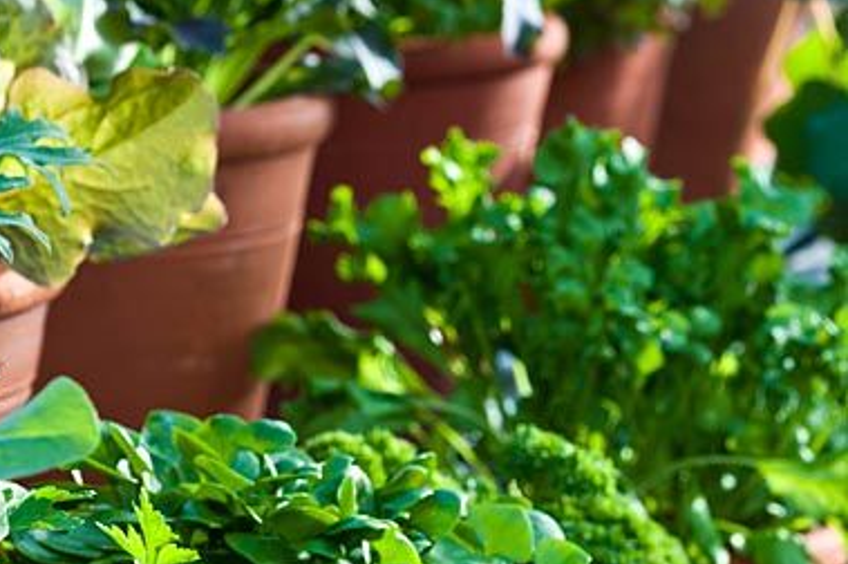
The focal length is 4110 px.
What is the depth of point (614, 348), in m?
2.035
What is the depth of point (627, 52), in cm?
254.4
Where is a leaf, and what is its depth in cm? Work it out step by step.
Pixel: (119, 166)
Endpoints: (27, 271), (198, 79)
Size in the image = √((198 - 27)² + (271 - 79)²) = 257 px
Actual size ≈ 11.5 cm
Distance = focal length × actual size / size in the image = 4110 × 11.5 / 257 = 183.9 cm
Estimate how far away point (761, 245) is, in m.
2.080
